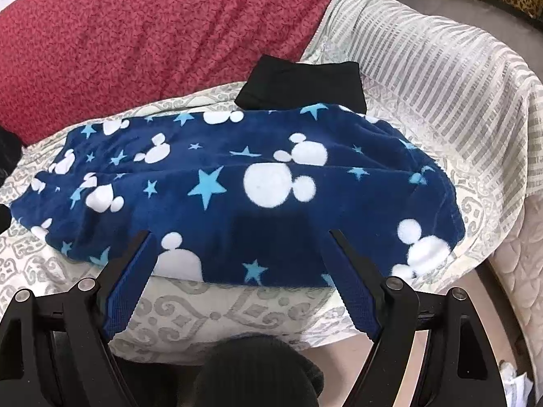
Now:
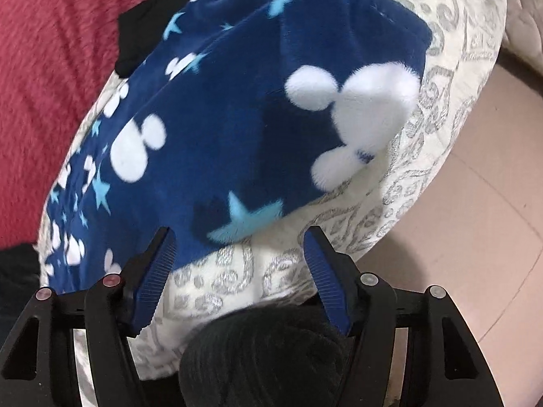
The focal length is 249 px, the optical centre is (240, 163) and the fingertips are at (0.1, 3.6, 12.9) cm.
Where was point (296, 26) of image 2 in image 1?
[419, 197]
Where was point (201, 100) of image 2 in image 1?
[351, 196]
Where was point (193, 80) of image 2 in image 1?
[351, 180]
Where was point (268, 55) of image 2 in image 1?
[398, 200]
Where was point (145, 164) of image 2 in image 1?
[279, 202]
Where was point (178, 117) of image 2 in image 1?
[327, 193]
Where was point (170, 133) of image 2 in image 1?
[314, 198]
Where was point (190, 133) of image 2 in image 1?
[330, 207]
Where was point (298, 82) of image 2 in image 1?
[405, 224]
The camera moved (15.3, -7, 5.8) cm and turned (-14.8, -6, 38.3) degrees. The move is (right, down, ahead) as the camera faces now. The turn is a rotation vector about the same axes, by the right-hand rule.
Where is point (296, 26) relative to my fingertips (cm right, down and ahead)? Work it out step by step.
Match in image 1: (419, 197)
Lens distortion: too large to triangulate
Depth by eye ≈ 13.6 cm
Right of the camera ≈ 3.5 cm
Down from the camera ≈ -8.5 cm
Offset = (right, down, depth) - fingertips = (3.5, -8.5, 13.6) - (0.1, 3.6, 12.9) = (3.4, -12.1, 0.7) cm
Between the fingers? no
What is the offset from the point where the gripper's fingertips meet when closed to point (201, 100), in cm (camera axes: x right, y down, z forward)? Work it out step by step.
Match in image 1: (351, 196)
Lens distortion: too large to triangulate
Depth by eye ≈ 17.4 cm
Right of the camera = (x - centre x) × depth / focal length = (201 - 240) × 17.4 / 249 = -2.7 cm
Down from the camera = (y - centre y) × depth / focal length = (100 - 163) × 17.4 / 249 = -4.4 cm
Offset = (right, down, depth) - fingertips = (-2.7, -4.4, 17.4) - (0.1, 3.6, 12.9) = (-2.8, -8.0, 4.5) cm
Between the fingers? no
